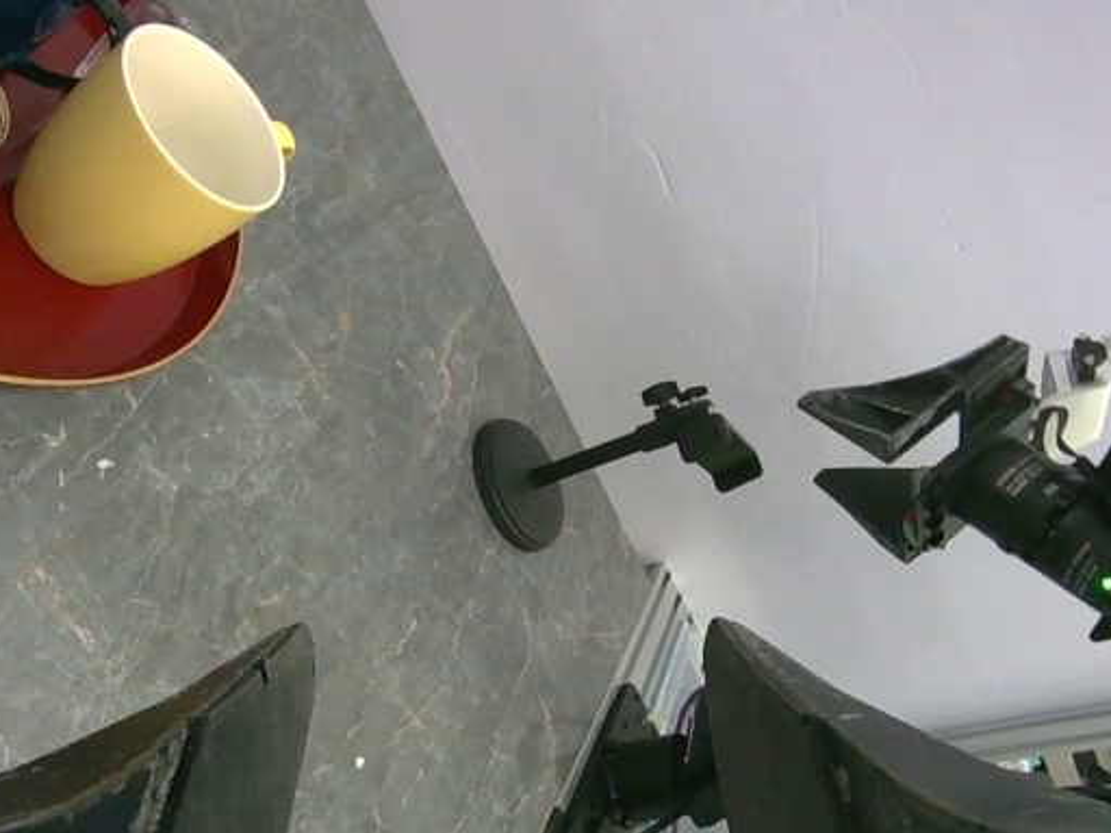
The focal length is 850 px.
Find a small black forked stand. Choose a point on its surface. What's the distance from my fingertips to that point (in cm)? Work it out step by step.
Where the fingertips would meet: pixel (506, 629), depth: about 14.9 cm
Small black forked stand: pixel (519, 478), depth: about 69.1 cm
Forward = object depth - fingertip depth = 69.1 - 14.9 = 54.2 cm
Right of the fingertips: about 0.5 cm
Down from the fingertips: about -5.5 cm
Straight-line distance = sqrt(forward^2 + right^2 + down^2) = sqrt(54.2^2 + 0.5^2 + (-5.5)^2) = 54.5 cm
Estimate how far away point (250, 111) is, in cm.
38.0
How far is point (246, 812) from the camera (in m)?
0.11
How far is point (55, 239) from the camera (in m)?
0.37
